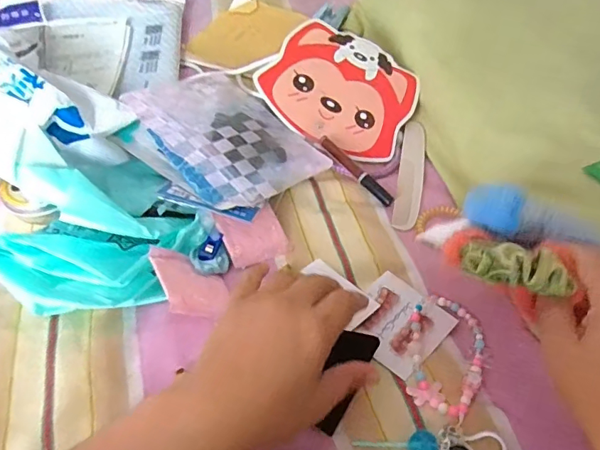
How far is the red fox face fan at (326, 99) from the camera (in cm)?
54.0
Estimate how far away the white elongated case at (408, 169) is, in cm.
51.3
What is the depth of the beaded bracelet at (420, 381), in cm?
37.3
